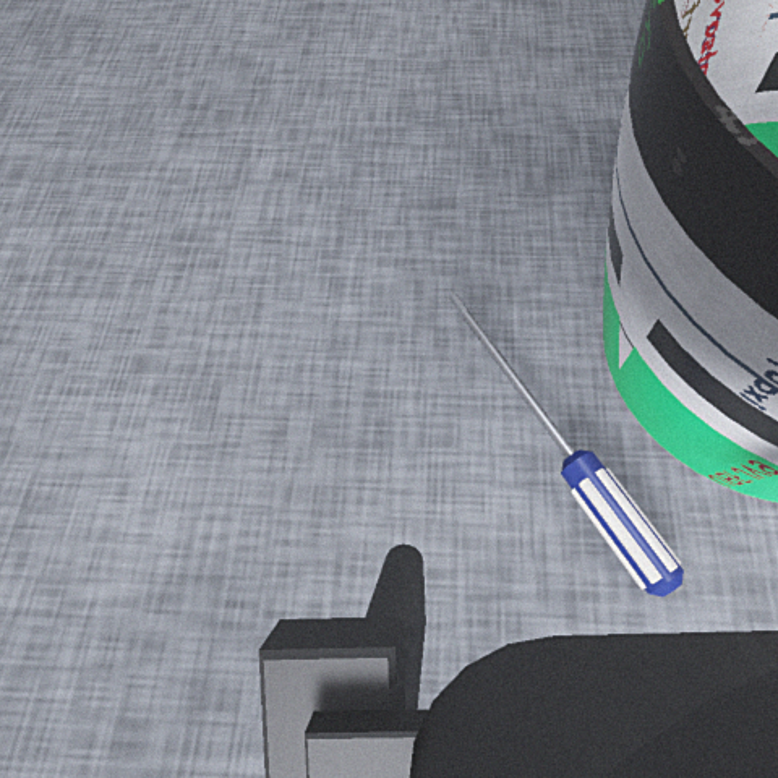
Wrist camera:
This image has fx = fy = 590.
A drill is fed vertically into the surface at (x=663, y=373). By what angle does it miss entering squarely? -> 79°
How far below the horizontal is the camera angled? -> 63°
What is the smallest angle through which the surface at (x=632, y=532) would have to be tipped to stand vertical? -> 81°
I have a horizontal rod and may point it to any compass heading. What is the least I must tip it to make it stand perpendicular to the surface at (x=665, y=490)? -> 90°
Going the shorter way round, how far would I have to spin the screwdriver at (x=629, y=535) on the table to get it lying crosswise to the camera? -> 61°
